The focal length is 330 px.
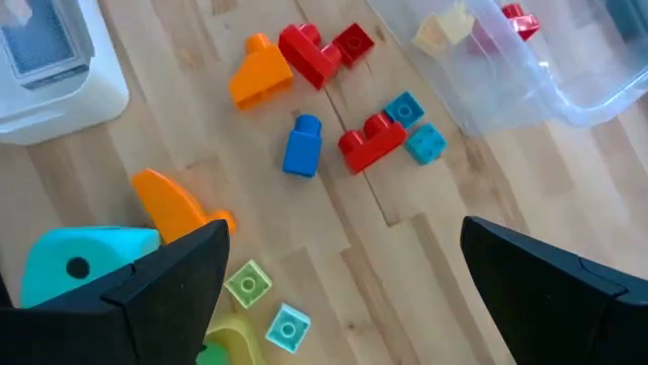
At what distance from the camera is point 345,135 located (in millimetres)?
331

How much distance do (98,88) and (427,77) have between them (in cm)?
32.2

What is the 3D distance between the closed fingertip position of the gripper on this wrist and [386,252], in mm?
250

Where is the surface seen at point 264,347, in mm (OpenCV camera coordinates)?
(-56, 163, 323)

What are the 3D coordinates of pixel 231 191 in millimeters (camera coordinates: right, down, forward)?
(-93, 10, 339)

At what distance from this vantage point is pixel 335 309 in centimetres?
33.7

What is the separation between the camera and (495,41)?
227 mm

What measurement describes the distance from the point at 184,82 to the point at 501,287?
34.7 centimetres

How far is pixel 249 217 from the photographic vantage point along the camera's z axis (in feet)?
1.11

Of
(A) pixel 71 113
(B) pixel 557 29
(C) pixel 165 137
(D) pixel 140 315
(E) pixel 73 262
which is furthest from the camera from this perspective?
(B) pixel 557 29

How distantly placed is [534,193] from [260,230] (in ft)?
1.00

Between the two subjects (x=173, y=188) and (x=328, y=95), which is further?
(x=328, y=95)

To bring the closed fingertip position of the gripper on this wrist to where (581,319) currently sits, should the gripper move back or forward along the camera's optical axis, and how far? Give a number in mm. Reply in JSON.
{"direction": "back", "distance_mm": 45}

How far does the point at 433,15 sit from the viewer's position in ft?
0.92

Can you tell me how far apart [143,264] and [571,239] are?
0.43 meters

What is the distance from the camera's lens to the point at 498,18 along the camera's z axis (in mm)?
218

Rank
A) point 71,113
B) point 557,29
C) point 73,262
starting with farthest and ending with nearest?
1. point 557,29
2. point 71,113
3. point 73,262

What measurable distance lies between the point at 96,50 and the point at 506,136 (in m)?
0.42

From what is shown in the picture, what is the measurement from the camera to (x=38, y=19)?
315 mm

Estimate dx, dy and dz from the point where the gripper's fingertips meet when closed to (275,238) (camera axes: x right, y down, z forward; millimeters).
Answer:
(-58, 40, 229)

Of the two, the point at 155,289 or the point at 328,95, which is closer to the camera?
the point at 155,289

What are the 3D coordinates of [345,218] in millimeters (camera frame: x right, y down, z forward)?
(25, 38, 346)

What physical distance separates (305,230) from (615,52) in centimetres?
42.4

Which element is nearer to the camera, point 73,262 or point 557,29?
point 73,262

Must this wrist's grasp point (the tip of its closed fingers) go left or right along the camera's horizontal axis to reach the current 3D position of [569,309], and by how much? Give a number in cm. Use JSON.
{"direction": "right", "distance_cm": 4.0}

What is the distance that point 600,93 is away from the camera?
38.5 cm

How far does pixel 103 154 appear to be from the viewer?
331mm
